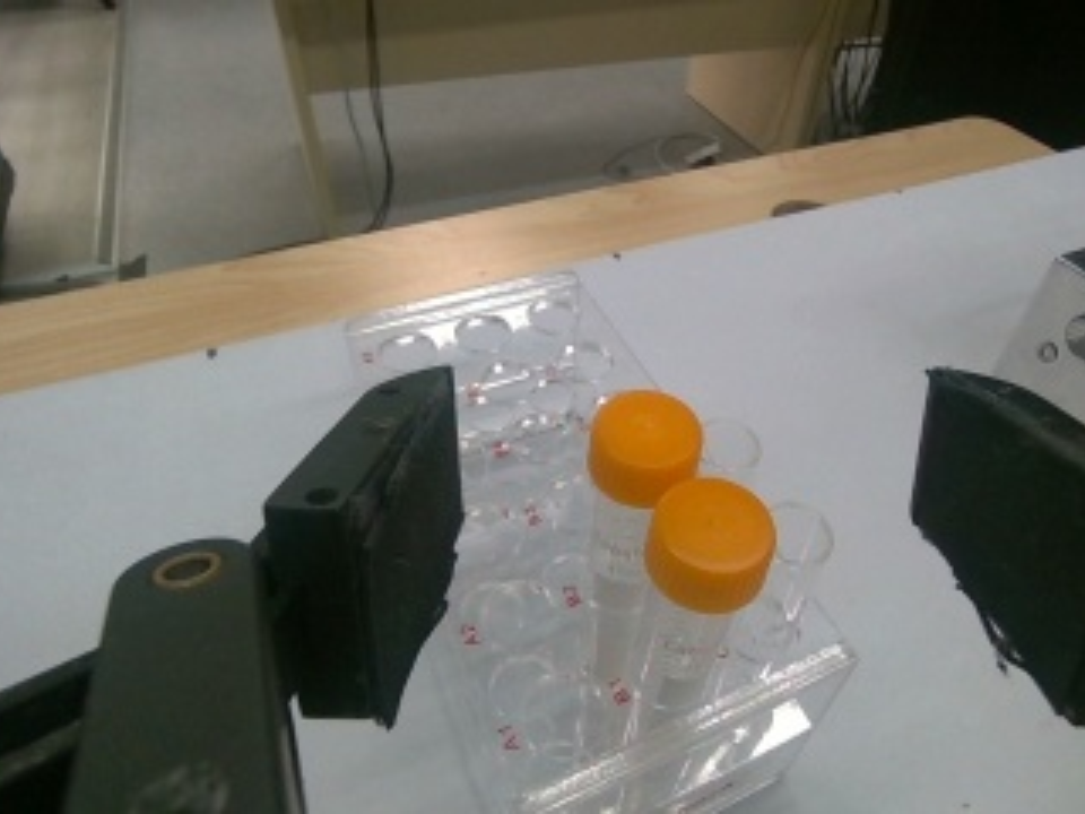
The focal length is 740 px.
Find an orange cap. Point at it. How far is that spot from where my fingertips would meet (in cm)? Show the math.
Where the fingertips would meet: pixel (678, 419), depth ≈ 11.2 cm
Orange cap: pixel (710, 527), depth ≈ 12.0 cm
Forward = object depth - fingertip depth = 12.0 - 11.2 = 0.8 cm
Right of the fingertips ≈ 0.6 cm
Down from the fingertips ≈ 1.8 cm
Straight-line distance = √(forward² + right² + down²) = √(0.8² + 0.6² + 1.8²) = 2.1 cm
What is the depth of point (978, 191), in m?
0.469
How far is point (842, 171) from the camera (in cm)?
52.4
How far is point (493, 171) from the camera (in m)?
1.901
